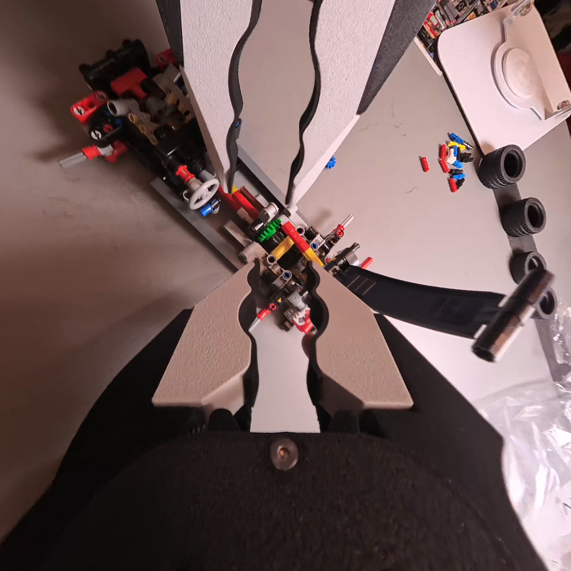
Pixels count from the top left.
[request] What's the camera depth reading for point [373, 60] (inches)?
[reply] 3.6
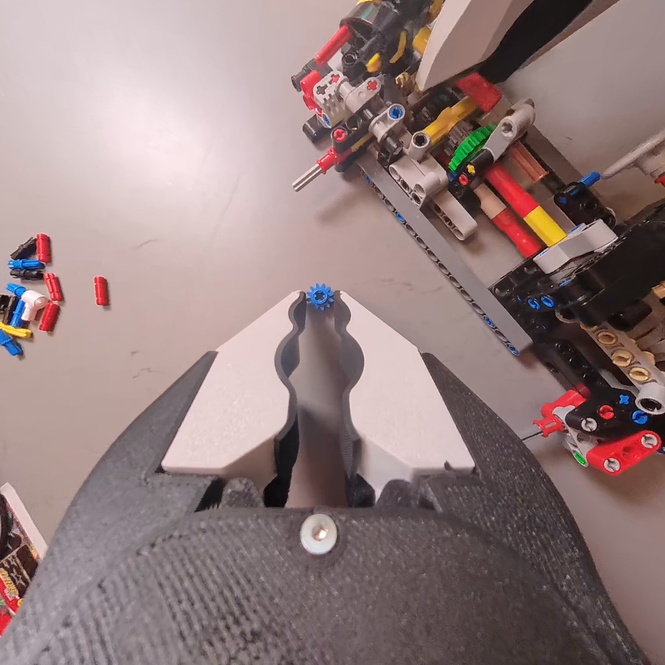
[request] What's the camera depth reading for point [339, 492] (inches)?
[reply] 6.0
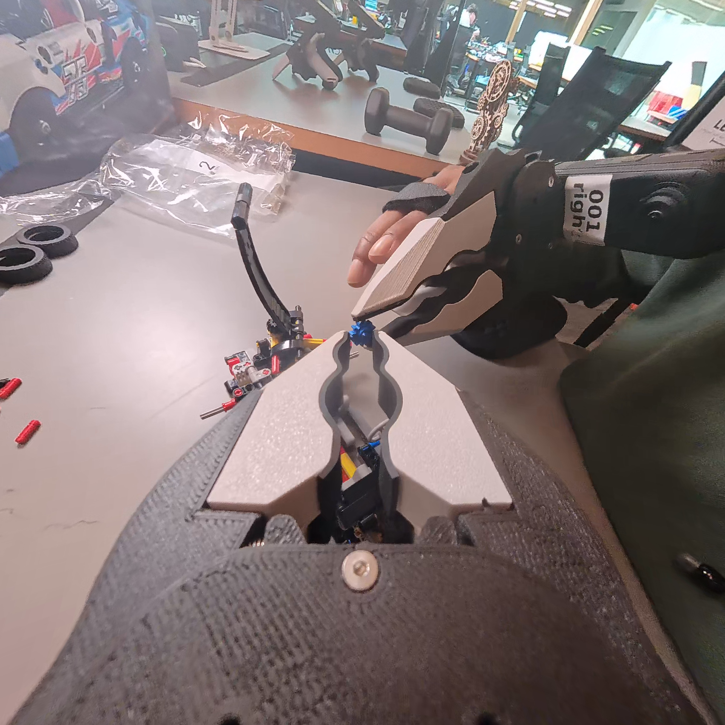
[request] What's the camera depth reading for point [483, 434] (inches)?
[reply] 3.2
